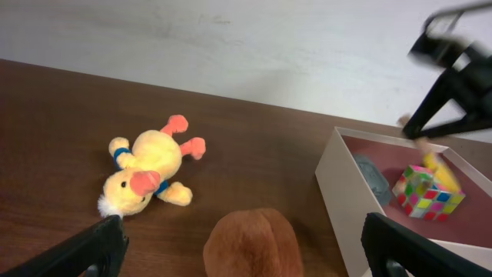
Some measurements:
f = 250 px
Can you see if the cube is left of the fingertips?
nope
What left-right and up-down translation of the end effector aligns it with the brown plush, leaving depth alone? (Unit: millimetres) Just the number. Count right and up as positive.
+4, -84
How far forward is the cube, measured from the fingertips along where the gripper points? (Unit: millimetres) Just the number.
205
How far is the brown plush from where the picture was taken? (Unit: millimetres) Just the number.
187
